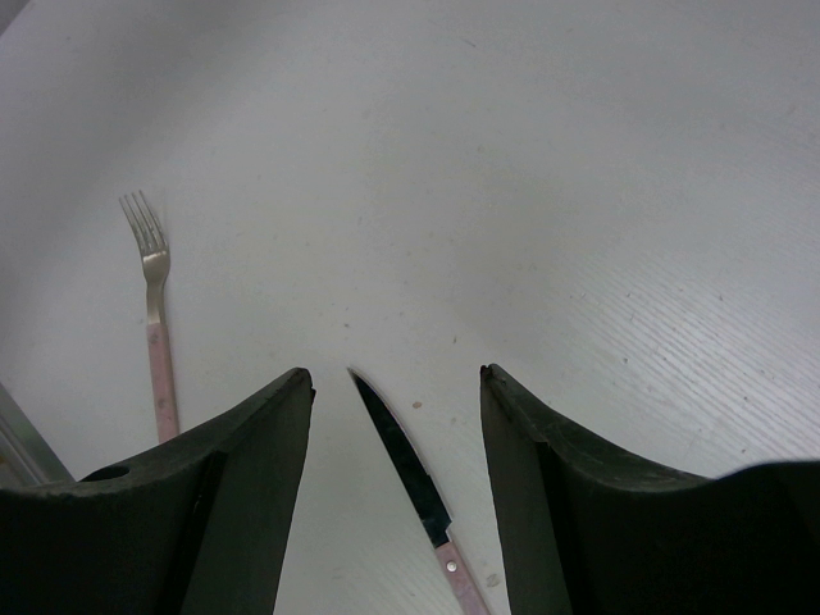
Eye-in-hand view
Which direction, right or left from the camera's perspective, does the fork @ (149, 236) travel if someone pushes it directly toward the knife @ (426, 499)?
=> right
A point further along the ray from the knife @ (426, 499) past the fork @ (149, 236) lies on which side of the fork @ (149, 236), left or right?
=> left
In a coordinate system for this image where y increases upward, would the fork @ (149, 236) get a lower y value than the knife @ (426, 499)?
=> no
